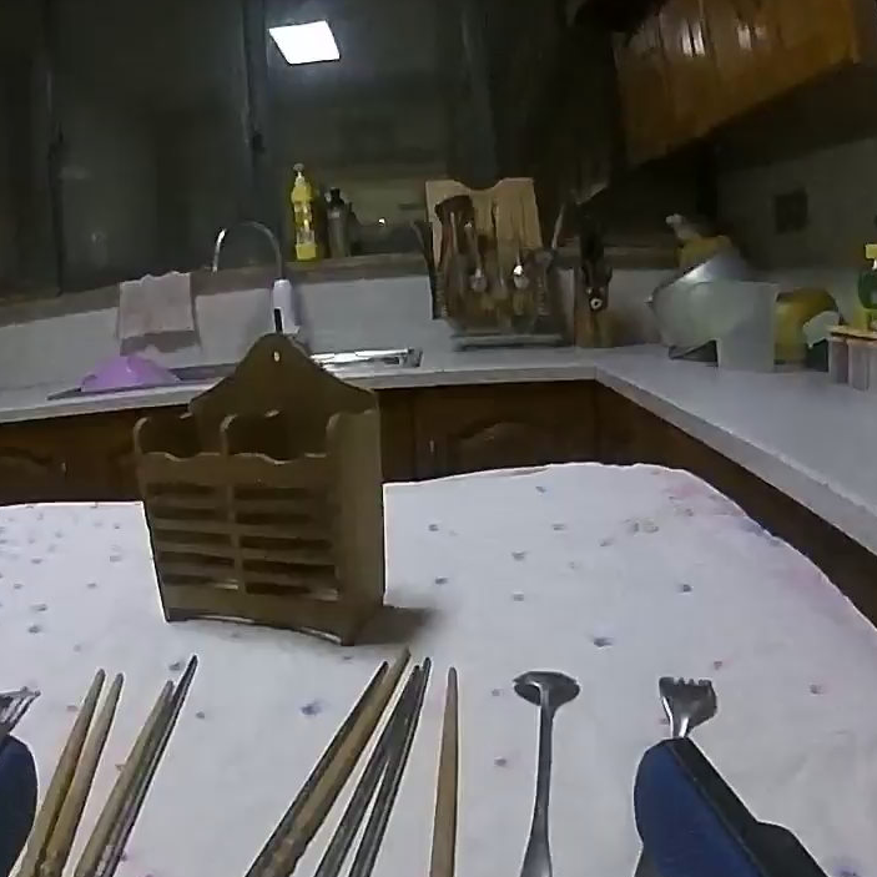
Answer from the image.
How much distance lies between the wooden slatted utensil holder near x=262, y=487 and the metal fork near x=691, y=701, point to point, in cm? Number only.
27.1
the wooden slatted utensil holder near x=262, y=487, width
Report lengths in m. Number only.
0.156
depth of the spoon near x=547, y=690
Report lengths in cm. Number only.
38.2
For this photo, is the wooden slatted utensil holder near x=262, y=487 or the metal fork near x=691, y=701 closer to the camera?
metal fork
